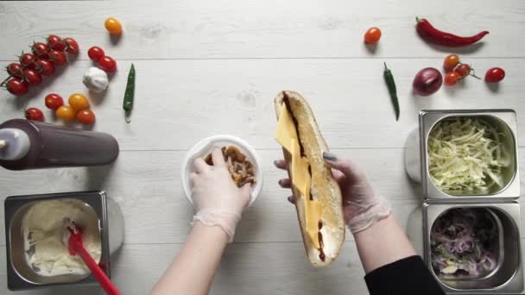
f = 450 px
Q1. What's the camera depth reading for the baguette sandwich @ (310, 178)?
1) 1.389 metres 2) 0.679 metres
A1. 2) 0.679 metres

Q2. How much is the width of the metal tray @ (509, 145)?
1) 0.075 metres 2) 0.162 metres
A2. 2) 0.162 metres

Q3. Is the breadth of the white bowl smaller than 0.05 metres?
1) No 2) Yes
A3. 1) No

